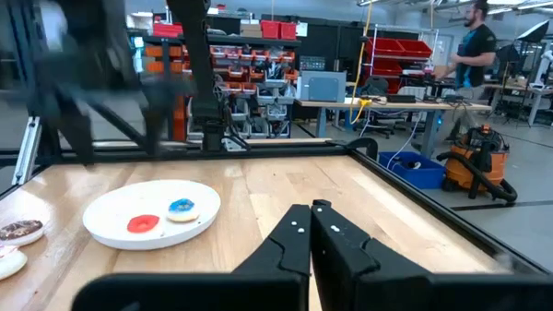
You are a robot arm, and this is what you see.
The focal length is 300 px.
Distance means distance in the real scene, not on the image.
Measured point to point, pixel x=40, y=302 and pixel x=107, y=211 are 0.17 m apart.
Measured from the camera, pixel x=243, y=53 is 2.44 m away.
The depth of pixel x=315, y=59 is 3.07 m.
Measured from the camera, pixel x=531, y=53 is 4.16 m away.
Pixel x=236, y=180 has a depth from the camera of 0.62 m.
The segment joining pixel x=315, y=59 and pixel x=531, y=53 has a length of 3.41 m.
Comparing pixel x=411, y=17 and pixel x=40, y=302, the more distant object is pixel x=411, y=17.
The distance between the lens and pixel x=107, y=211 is 0.46 m.
